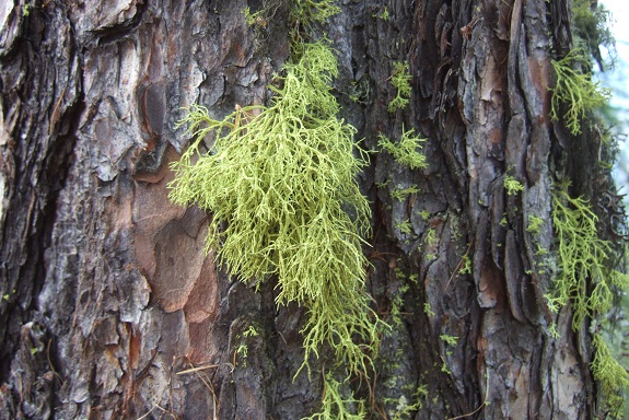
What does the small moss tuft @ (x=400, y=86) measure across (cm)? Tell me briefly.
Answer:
Around 1.0 cm across.
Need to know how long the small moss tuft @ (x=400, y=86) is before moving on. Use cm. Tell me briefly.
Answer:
Around 2.3 cm, longest side.
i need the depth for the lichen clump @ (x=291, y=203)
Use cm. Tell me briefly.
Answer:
27.4 cm, roughly.
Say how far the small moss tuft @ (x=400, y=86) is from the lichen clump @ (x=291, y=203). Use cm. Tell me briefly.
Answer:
8.5 cm
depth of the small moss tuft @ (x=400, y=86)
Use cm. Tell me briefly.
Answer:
It's 30.6 cm away.
